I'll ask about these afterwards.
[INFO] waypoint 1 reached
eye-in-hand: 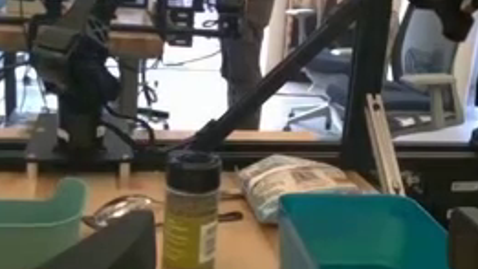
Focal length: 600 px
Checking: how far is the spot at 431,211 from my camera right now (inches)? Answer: 33.1 inches
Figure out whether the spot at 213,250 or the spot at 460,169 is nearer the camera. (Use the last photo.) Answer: the spot at 213,250
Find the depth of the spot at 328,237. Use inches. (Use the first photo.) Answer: 20.9 inches
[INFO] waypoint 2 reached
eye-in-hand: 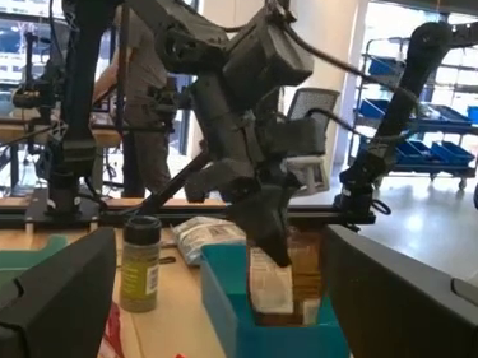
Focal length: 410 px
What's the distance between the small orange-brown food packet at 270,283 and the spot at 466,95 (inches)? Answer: 219.4 inches
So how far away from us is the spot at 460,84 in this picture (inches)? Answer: 203.4 inches
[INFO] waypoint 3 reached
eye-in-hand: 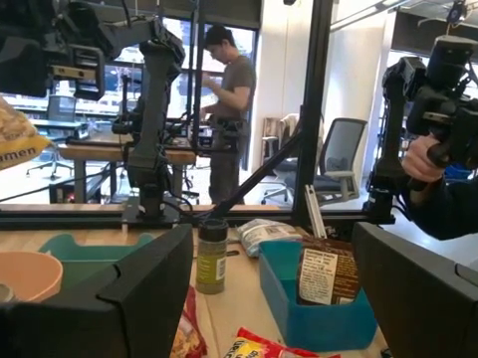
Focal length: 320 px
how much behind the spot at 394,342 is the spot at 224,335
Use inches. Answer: 12.3 inches
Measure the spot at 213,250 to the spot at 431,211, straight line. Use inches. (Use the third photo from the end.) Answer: 18.1 inches
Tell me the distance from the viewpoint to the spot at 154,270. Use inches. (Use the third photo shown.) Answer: 2.9 inches
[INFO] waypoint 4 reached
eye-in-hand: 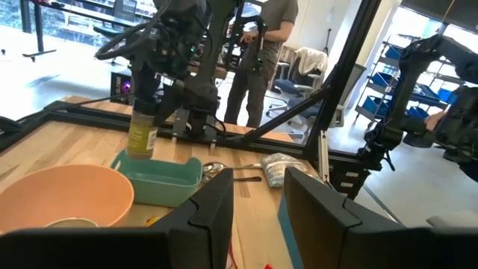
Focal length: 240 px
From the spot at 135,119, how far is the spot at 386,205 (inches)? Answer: 100.8 inches
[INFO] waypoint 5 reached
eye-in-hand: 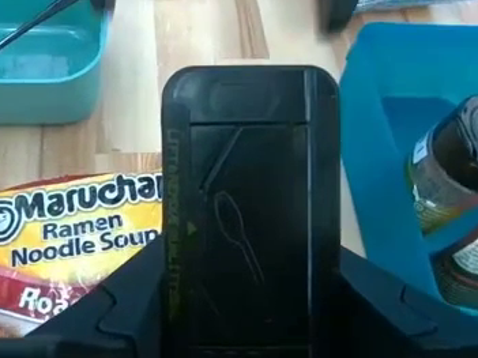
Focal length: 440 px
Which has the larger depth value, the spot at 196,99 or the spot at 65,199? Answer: the spot at 65,199
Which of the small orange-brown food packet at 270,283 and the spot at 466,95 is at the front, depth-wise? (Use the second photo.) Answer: the small orange-brown food packet at 270,283
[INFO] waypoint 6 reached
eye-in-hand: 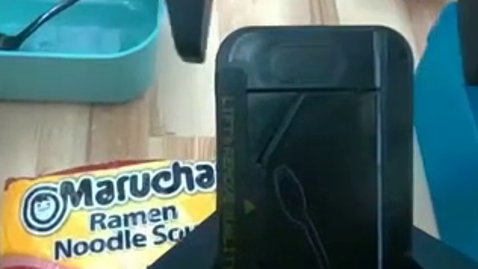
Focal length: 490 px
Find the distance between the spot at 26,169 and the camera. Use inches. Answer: 10.9 inches
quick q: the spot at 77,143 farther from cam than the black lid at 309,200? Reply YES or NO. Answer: YES
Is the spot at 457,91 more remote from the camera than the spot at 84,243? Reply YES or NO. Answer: YES
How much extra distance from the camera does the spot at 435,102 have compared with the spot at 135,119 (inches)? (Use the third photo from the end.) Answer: 165.6 inches
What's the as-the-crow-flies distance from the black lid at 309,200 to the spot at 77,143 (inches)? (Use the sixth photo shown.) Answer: 9.4 inches
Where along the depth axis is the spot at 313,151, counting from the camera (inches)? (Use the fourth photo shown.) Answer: 29.5 inches
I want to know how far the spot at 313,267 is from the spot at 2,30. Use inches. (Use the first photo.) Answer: 69.5 inches
